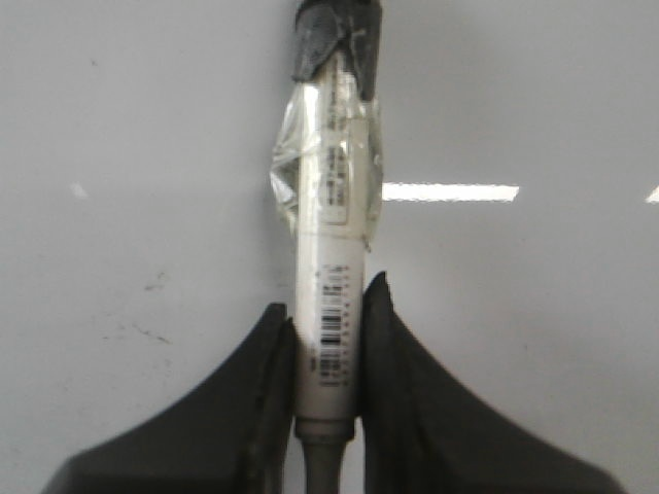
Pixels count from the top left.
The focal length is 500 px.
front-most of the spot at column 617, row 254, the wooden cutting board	not in this picture
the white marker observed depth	11.1 cm
